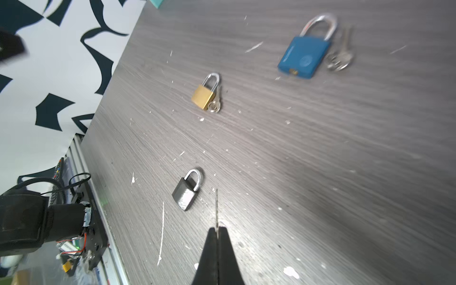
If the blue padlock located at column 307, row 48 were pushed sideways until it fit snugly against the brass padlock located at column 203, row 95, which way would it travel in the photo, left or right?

left

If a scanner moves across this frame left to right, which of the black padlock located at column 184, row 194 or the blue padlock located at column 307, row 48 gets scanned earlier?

the black padlock

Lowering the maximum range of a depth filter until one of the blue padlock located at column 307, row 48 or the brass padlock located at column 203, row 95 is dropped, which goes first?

the brass padlock

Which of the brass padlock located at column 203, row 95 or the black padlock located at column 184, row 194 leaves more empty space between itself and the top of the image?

the black padlock

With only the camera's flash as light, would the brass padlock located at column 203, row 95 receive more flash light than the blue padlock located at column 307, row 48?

no

